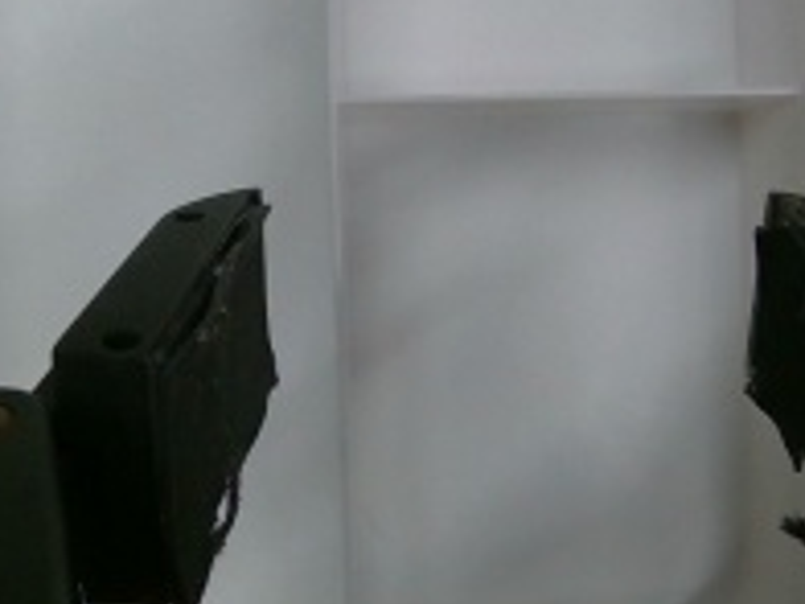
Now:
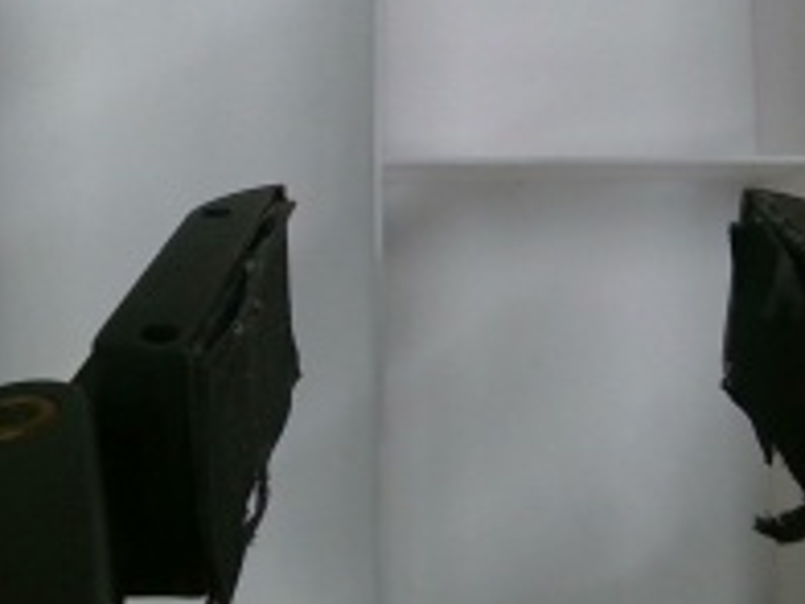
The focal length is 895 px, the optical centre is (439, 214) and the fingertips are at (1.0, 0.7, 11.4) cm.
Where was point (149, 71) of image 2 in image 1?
[90, 9]
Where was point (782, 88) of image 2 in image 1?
[764, 15]
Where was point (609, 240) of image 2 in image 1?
[582, 177]
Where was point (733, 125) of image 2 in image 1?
[711, 55]
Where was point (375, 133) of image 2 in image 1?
[331, 73]
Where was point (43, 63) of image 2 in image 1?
out of view
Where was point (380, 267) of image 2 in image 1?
[339, 213]
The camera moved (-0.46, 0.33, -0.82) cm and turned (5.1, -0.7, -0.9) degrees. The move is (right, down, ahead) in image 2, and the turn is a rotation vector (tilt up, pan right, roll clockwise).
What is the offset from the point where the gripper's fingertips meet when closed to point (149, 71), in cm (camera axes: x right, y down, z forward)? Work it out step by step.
In image 1: (90, 9)
Lens distortion: small
Corrected for the turn = (90, 9) rotated by (-5.1, 0.7, 0.9) degrees = (111, 87)
Shift in x = 111 - 149 = -38 px
Pixels from centre = 111 - 439 = -328 px
Depth = (focal length · move right - pixels from centre · move ahead) / shift = (895 · (-0.46) - (-328) · (-0.82)) / (-38) = (-411.7 - 268.96) / (-38) = -680.66 / (-38) = 17.9 cm
Right of the camera = (x - centre x) · depth / focal length = (149 - 439) · 17.9 / 895 = -5.8 cm
Down from the camera = (y - centre y) · depth / focal length = (71 - 214) · 17.9 / 895 = -2.9 cm
Offset = (right, down, depth) - fingertips = (-5.8, -2.9, 17.9) - (1.0, 0.7, 11.4) = (-6.8, -3.6, 6.5) cm
Would closing now pinch that exact spot? no
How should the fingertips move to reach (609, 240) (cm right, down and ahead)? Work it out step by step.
In image 1: (582, 177)
Lens distortion: small
Corrected for the turn = (582, 177) rotated by (-5.1, 0.7, 0.9) degrees = (593, 259)
Shift in y = 259 - 240 = 19 px
Pixels from centre = 259 - 214 = 45 px
Depth = (focal length · move down - pixels from centre · move ahead) / shift = (895 · 0.33 - 45 · (-0.82)) / 19 = (295.35 - (-36.9)) / 19 = 332.25 / 19 = 17.5 cm
Right of the camera = (x - centre x) · depth / focal length = (609 - 439) · 17.5 / 895 = 3.3 cm
Down from the camera = (y - centre y) · depth / focal length = (240 - 214) · 17.5 / 895 = 0.5 cm
Offset = (right, down, depth) - fingertips = (3.3, 0.5, 17.5) - (1.0, 0.7, 11.4) = (2.3, -0.2, 6.1) cm
Would closing now pinch that exact spot? no
